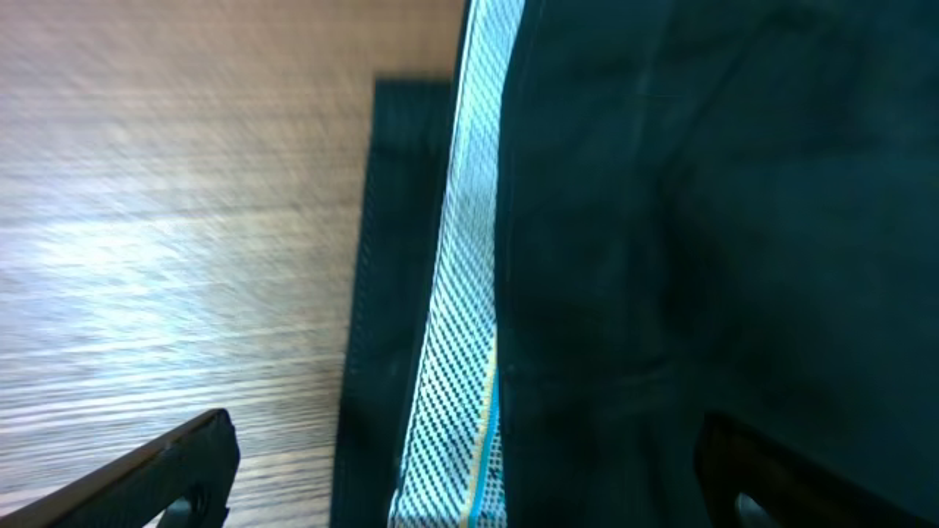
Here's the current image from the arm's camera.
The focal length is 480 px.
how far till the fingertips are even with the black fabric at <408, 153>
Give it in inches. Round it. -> 3
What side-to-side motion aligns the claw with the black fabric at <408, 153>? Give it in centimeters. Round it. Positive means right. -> -2
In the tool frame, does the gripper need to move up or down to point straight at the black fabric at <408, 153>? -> up
